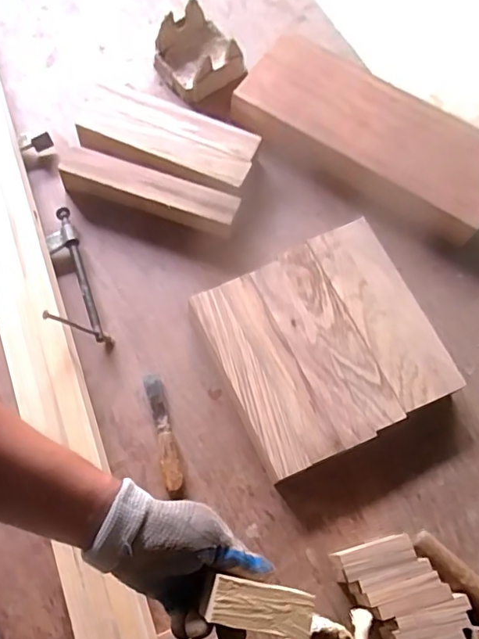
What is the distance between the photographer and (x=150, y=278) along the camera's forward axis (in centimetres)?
72.3

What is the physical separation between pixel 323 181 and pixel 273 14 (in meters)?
0.307

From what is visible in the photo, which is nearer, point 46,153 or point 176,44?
point 46,153

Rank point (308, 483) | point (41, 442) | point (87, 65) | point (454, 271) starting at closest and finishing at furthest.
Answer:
1. point (41, 442)
2. point (308, 483)
3. point (454, 271)
4. point (87, 65)

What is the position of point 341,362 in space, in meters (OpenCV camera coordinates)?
(0.118, 0.059, 0.643)

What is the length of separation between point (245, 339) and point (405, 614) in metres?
0.357

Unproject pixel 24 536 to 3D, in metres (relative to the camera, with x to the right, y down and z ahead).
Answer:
(-0.253, 0.255, 0.536)

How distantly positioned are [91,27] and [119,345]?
0.520m

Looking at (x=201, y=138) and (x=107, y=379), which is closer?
(x=107, y=379)

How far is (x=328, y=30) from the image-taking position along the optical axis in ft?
3.012

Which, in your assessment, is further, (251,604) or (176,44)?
(176,44)

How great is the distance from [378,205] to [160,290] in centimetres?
31.4

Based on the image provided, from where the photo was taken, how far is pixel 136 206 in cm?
74.3

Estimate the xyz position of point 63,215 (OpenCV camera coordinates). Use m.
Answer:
(-0.244, -0.135, 0.718)

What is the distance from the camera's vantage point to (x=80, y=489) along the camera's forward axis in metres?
0.357

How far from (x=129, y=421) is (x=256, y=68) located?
1.716 ft

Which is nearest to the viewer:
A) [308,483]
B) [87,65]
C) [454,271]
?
[308,483]

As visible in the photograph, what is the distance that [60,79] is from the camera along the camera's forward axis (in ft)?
2.770

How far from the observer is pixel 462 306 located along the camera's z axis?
760mm

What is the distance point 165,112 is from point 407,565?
0.674m

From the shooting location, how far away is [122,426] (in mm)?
618

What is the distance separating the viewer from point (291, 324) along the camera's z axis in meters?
0.660

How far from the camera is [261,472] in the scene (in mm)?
614
